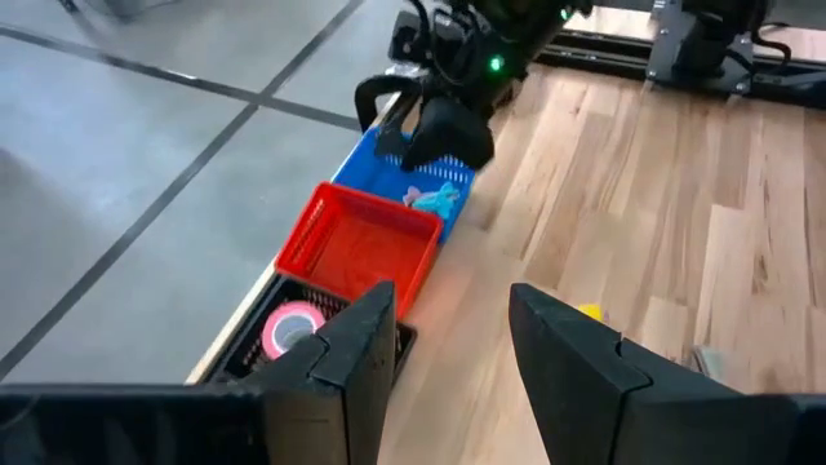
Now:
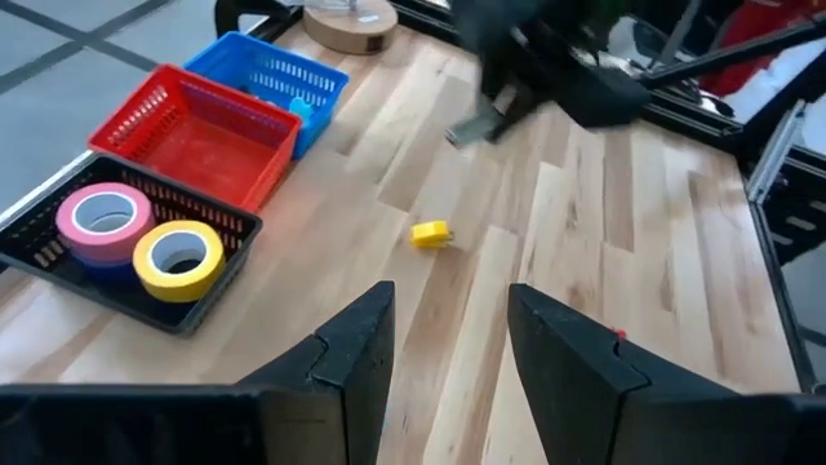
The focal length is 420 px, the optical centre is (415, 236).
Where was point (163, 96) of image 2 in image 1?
[323, 208]
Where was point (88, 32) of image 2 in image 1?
[260, 93]
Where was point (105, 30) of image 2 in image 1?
[272, 87]
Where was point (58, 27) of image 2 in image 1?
[238, 93]
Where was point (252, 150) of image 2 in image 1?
[401, 243]
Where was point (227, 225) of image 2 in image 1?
hidden
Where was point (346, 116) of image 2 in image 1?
[484, 186]
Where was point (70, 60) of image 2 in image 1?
[250, 122]
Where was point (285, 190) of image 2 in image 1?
[433, 278]
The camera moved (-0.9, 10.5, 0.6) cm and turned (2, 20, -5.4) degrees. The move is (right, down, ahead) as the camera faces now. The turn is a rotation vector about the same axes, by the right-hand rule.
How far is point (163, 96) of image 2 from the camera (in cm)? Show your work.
In image 1: (323, 208)
Lens distortion: small
Corrected for the turn = (323, 208) rotated by (-2, -20, 5.4) degrees = (153, 202)
Parallax in y = 202 - 96 = 106 px
Pixels from centre = 202 - 236 = -34 px
Depth = (focal length * move down - pixels from centre * move ahead) / parallax = (420 * 10.5 - (-34) * 0.6) / 106 = (4410 - (-20.4)) / 106 = 4430.4 / 106 = 41.8 cm
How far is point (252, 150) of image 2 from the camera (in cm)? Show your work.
In image 1: (401, 243)
Lens distortion: small
Corrected for the turn = (401, 243) rotated by (-2, -20, 5.4) degrees = (245, 250)
Parallax in y = 250 - 150 = 100 px
Pixels from centre = 250 - 236 = 14 px
Depth = (focal length * move down - pixels from centre * move ahead) / parallax = (420 * 10.5 - 14 * 0.6) / 100 = (4410 - 8.4) / 100 = 4401.6 / 100 = 44.0 cm
